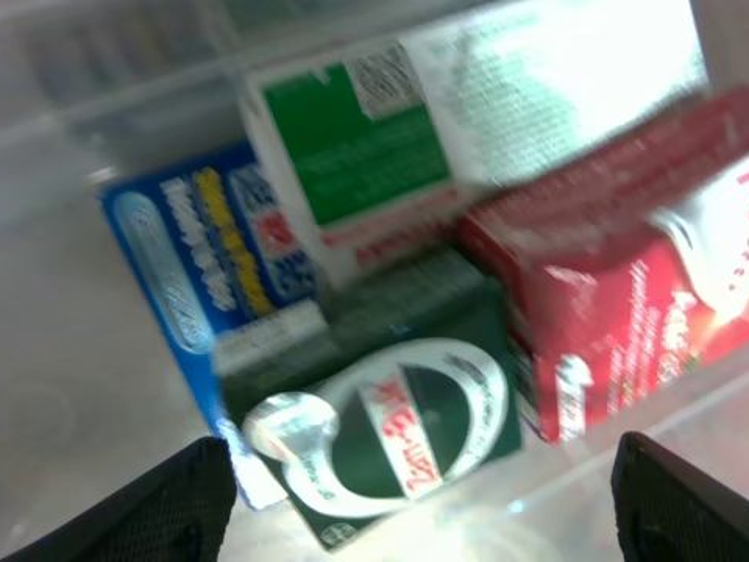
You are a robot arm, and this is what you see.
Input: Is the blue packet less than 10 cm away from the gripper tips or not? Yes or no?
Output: Yes.
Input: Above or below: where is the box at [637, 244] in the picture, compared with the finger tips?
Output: Above.
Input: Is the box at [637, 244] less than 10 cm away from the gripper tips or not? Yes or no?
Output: Yes.
